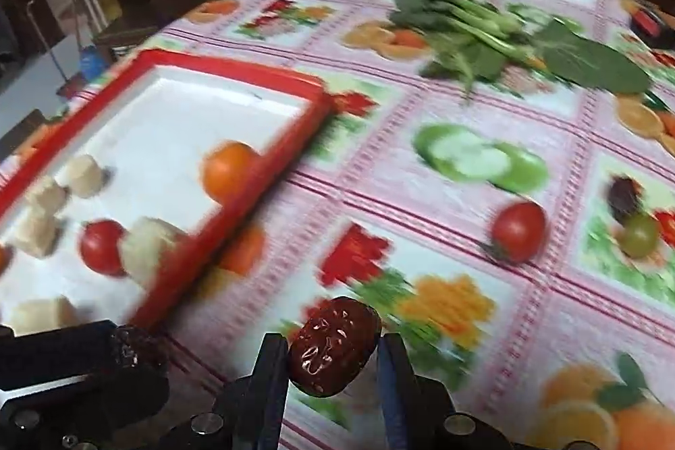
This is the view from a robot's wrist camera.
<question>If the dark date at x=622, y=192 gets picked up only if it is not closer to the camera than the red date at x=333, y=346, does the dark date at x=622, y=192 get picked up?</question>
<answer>yes</answer>
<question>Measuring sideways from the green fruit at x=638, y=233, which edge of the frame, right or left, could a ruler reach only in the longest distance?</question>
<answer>left</answer>
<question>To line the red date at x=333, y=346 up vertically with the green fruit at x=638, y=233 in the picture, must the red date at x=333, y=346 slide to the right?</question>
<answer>yes</answer>
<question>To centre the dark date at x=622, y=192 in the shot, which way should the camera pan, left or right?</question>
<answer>right</answer>
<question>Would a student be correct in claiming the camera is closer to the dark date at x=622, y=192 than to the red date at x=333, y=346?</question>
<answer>no</answer>
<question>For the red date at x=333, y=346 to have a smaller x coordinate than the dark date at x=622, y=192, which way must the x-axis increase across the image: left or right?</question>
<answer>right</answer>
